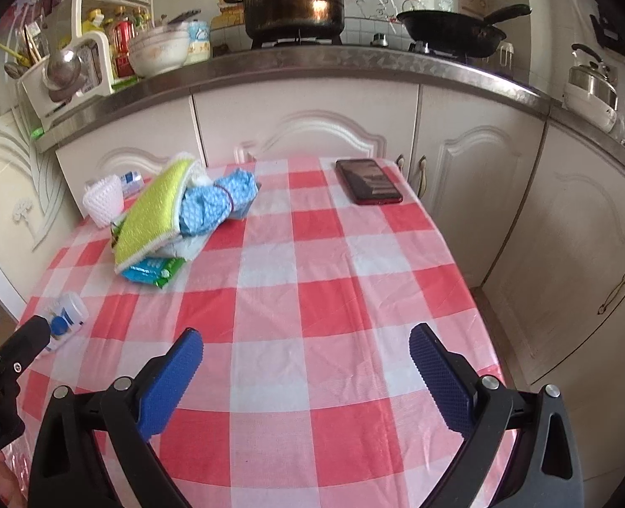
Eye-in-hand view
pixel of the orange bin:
No orange bin in view
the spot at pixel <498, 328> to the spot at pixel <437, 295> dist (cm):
74.4
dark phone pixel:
<368, 181>
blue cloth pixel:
<215, 201>
